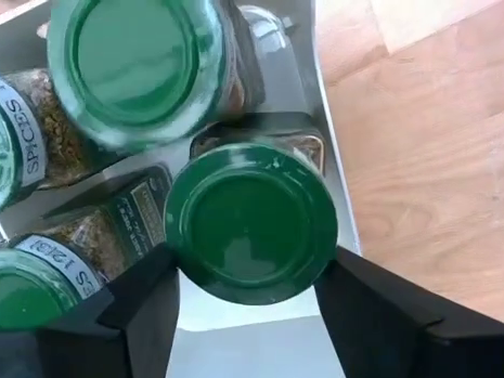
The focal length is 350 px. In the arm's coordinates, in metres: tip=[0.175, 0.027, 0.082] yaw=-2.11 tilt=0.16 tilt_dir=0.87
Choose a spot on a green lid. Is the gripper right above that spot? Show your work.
Green lid: at (186, 255)
Spot straight below the gripper: (242, 259)
Offset right in the image ~ -0.013 m
Offset up in the image ~ 0.011 m
Image right, in the arm's axes = (cos(yaw), sin(yaw)) = (cos(-2.11), sin(-2.11)) = (-0.513, -0.858)
Image up, in the arm's axes = (-sin(yaw), cos(yaw)) = (0.858, -0.513)
Move = offset right * image right + offset up * image up = -0.013 * (-0.513, -0.858) + 0.011 * (0.858, -0.513) = (0.016, 0.006) m
Goal = tip + move = (0.175, 0.027) + (0.016, 0.006) = (0.191, 0.033) m
Length of the move = sqrt(0.016**2 + 0.006**2) = 0.017 m
Lined up (within 0.02 m)? 0.017 < 0.02, so yes
